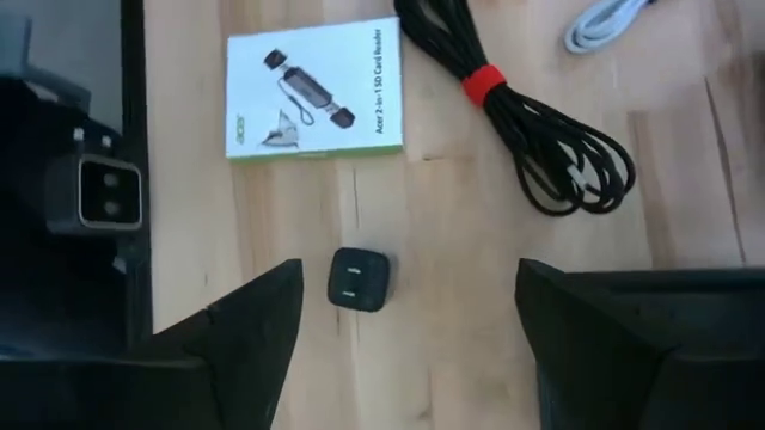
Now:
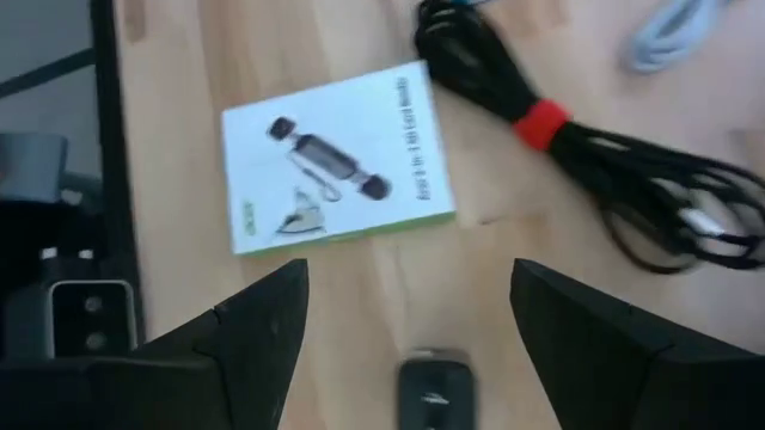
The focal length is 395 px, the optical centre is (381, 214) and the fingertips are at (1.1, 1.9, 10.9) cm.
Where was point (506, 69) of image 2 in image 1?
[463, 34]
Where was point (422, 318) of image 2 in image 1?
[367, 229]
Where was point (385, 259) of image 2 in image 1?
[344, 177]
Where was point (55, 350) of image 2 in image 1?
[82, 209]
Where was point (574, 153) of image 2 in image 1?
[500, 112]
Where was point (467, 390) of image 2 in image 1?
[384, 272]
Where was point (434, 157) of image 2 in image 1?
[393, 99]
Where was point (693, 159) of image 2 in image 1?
[587, 130]
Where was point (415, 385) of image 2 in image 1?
[344, 261]
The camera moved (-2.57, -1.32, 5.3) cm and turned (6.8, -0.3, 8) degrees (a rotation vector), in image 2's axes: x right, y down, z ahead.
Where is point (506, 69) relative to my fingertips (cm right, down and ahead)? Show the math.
Same point in image 1: (463, 34)
Lens distortion: small
Without the rotation = (463, 34) rotated by (-6.8, 0.3, -8) degrees = (440, 79)
Parallax in x = 440 − 506 = -66 px
Pixels from centre = 440 − 381 = 59 px
Depth = (focal length × move right − pixels from centre × move ahead) ÷ parallax = (395 × (-2.57) − 59 × 5.3) ÷ (-66) = (-1015.15 − 312.7) ÷ (-66) = -1327.85 ÷ (-66) = 20.1 cm
Right of the camera = (x − centre x) × depth ÷ focal length = (506 − 381) × 20.1 ÷ 395 = 6.4 cm
Down from the camera = (y − centre y) × depth ÷ focal length = (69 − 214) × 20.1 ÷ 395 = -7.4 cm
From the fingertips = (right, down, depth) − fingertips = (6.4, -7.4, 20.1) − (1.1, 1.9, 10.9) = (5.3, -9.3, 9.2) cm
Between the fingers? no
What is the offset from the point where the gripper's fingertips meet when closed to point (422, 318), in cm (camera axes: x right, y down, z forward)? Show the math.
Same point in image 1: (367, 229)
Lens distortion: small
Without the rotation = (367, 229) rotated by (-6.8, 0.3, -8) degrees = (374, 278)
Parallax in x = 374 − 422 = -48 px
Pixels from centre = 374 − 381 = -7 px
Depth = (focal length × move right − pixels from centre × move ahead) ÷ parallax = (395 × (-2.57) − (-7) × 5.3) ÷ (-48) = (-1015.15 − (-37.1)) ÷ (-48) = -978.05 ÷ (-48) = 20.4 cm
Right of the camera = (x − centre x) × depth ÷ focal length = (422 − 381) × 20.4 ÷ 395 = 2.1 cm
Down from the camera = (y − centre y) × depth ÷ focal length = (318 − 214) × 20.4 ÷ 395 = 5.4 cm
From the fingertips = (right, down, depth) − fingertips = (2.1, 5.4, 20.4) − (1.1, 1.9, 10.9) = (1.0, 3.5, 9.5) cm
Between the fingers? no
